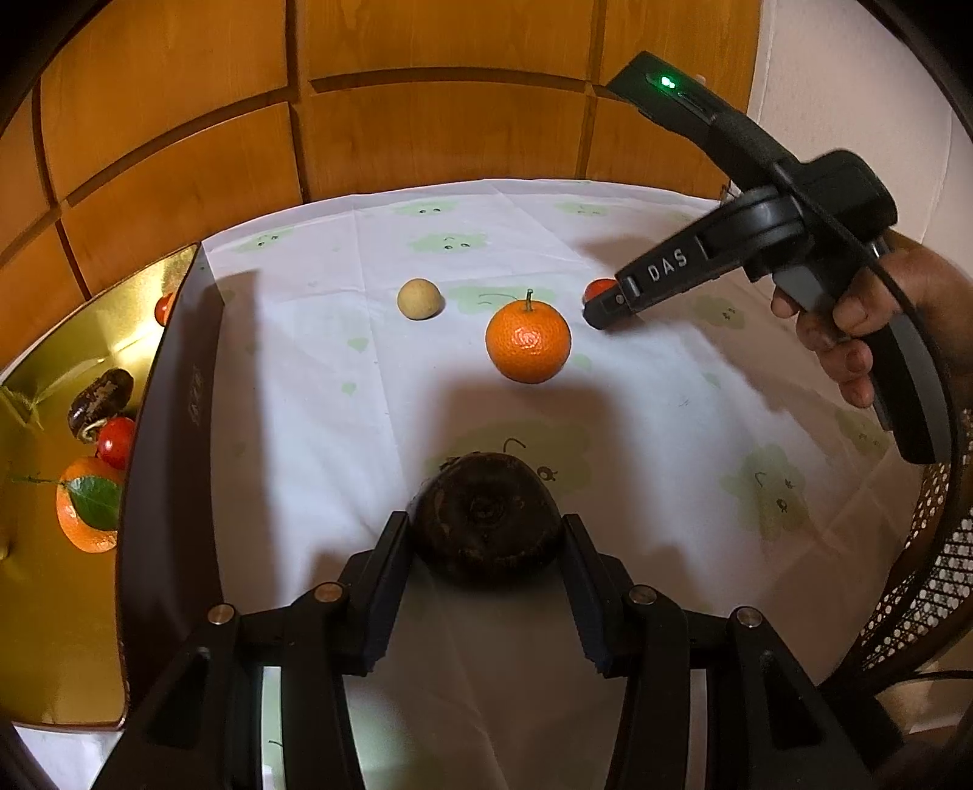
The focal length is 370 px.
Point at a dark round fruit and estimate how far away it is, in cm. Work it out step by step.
Pixel: (484, 525)
Opposite edges: (418, 547), (548, 489)
Apparent size = √((548 − 418)² + (547 − 489)²) = 142 px
Actual size ≈ 4.3 cm
Depth = focal length × actual size / apparent size = 370 × 4.3 / 142 = 11.2 cm
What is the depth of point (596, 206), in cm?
38.4
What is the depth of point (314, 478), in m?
0.137
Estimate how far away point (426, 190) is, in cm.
37.9
